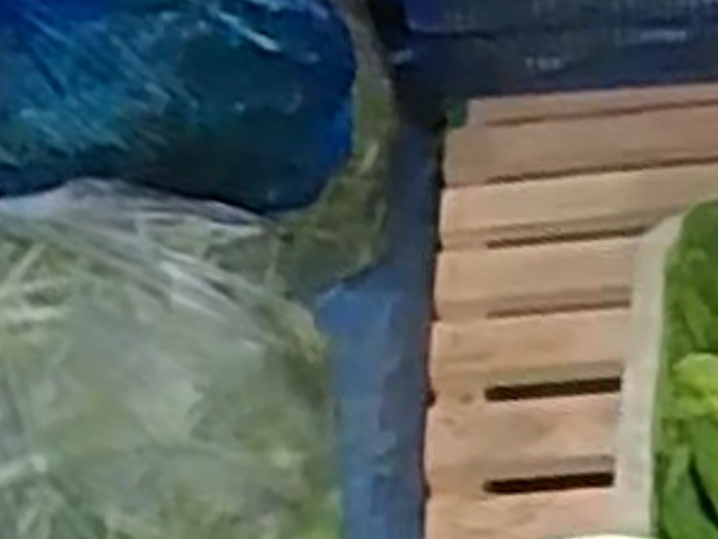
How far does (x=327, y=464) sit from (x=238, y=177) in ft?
0.974

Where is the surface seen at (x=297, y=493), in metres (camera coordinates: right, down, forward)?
(-0.057, 0.211, 1.662)

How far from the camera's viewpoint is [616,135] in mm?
2044

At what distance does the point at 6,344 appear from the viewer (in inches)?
64.86

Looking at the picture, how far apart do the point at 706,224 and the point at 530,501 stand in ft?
2.177

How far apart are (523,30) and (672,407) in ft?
3.941

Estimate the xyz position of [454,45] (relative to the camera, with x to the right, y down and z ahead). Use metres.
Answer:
(0.113, -0.265, 2.061)

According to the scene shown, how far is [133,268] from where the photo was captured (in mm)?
1721

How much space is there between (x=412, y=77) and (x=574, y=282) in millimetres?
464

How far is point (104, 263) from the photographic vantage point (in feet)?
5.652

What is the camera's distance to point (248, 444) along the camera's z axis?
5.485 feet

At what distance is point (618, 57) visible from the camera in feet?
6.689

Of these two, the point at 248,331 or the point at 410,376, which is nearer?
the point at 248,331

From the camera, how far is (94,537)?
5.286ft

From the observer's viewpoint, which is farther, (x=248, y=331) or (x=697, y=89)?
(x=697, y=89)

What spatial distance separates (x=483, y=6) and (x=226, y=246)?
43.8 cm

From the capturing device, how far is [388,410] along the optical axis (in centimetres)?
183.8

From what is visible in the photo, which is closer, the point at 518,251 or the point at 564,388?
the point at 564,388

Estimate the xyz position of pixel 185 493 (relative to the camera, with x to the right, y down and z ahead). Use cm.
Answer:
(-16.0, 20.7, 163.9)

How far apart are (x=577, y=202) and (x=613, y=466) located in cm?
43.2

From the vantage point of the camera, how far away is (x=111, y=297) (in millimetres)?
1699
